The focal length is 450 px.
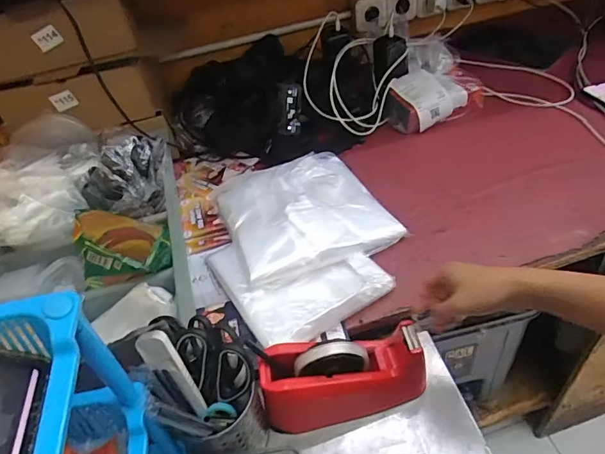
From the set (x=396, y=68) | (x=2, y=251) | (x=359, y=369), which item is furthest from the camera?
(x=396, y=68)

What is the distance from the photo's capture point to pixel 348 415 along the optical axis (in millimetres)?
575

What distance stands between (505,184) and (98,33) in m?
0.762

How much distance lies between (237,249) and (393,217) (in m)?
0.255

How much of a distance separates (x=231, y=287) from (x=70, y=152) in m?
0.387

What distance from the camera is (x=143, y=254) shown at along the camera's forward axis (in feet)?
2.251

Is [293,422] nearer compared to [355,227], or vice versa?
[293,422]

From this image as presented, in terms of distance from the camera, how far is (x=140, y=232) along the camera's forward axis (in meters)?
0.674

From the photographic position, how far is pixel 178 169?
2.957ft

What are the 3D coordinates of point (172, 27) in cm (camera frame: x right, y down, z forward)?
(-28.5, -44.0, 98.7)

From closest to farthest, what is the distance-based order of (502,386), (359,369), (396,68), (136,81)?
(359,369) < (136,81) < (396,68) < (502,386)

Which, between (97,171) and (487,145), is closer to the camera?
(97,171)

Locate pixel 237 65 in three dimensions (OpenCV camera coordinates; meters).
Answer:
(-0.133, -0.330, 0.917)

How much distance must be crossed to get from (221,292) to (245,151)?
1.177ft

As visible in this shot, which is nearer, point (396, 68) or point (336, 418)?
point (336, 418)

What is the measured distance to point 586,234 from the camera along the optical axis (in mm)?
699

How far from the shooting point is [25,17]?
781 millimetres

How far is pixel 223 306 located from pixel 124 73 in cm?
47.0

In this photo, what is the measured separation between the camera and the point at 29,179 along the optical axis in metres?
0.678

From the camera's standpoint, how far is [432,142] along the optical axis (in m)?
0.915

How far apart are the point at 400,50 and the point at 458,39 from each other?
50.8 centimetres

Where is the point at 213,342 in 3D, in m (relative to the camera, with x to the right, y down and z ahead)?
(-0.094, 0.121, 0.485)

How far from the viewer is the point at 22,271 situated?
0.669 meters
